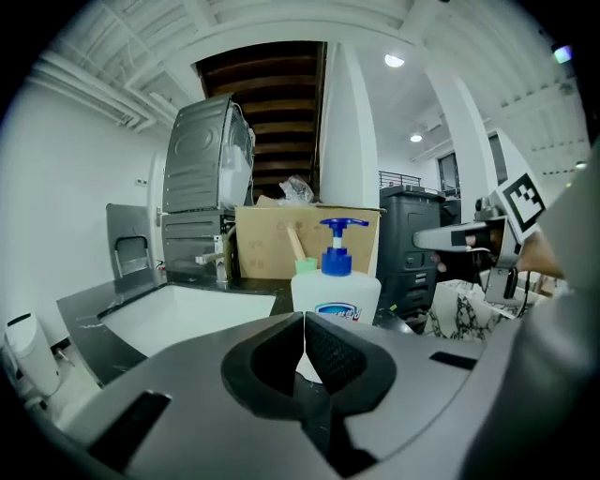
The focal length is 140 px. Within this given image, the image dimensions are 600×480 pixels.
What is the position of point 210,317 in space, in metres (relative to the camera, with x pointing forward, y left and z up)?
(0.389, 0.304, -0.250)

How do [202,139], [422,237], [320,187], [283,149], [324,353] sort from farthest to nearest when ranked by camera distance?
[320,187] → [283,149] → [202,139] → [422,237] → [324,353]

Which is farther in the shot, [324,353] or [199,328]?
[199,328]

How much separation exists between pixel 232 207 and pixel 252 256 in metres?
0.517

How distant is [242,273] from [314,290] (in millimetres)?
481

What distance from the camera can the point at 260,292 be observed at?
0.418 metres

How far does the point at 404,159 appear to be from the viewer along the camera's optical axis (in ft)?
13.653

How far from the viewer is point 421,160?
413.7 cm

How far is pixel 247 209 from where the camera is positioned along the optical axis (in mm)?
474

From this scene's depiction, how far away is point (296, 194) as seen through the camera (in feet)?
2.043

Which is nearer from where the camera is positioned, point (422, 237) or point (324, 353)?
point (324, 353)

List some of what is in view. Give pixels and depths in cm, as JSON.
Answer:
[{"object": "bottle", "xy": [335, 291], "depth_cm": 12.0}]

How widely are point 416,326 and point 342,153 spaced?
1.406 meters

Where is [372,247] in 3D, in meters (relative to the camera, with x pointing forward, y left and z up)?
(0.500, -0.262, -0.019)

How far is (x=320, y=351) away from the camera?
0.280 feet

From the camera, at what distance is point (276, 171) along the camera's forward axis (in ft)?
6.769

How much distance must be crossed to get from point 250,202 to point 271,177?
1.281 m

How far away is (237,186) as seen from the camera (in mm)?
871
